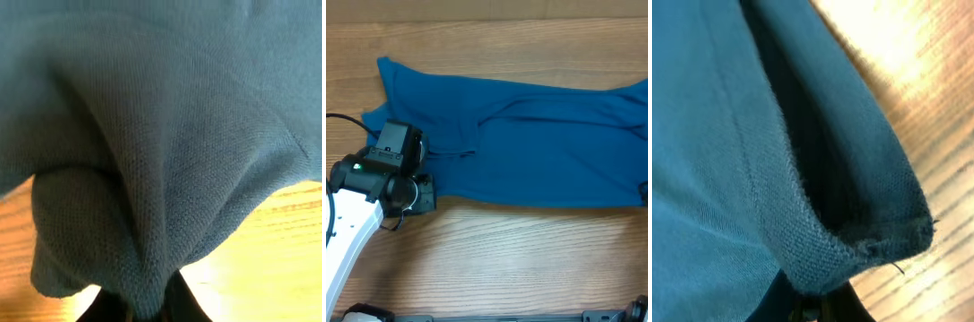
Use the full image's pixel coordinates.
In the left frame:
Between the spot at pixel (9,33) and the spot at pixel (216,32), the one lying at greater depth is the spot at pixel (216,32).
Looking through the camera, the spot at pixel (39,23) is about 164 millimeters away.
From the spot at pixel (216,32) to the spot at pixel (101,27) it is 75 millimeters.
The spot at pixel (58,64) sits 159 millimeters from the camera.
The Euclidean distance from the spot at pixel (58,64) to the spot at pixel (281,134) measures 159 millimeters.
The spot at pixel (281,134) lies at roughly 215 millimeters from the camera.
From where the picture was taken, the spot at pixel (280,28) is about 203 millimeters away.
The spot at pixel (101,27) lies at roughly 167 millimeters from the camera.
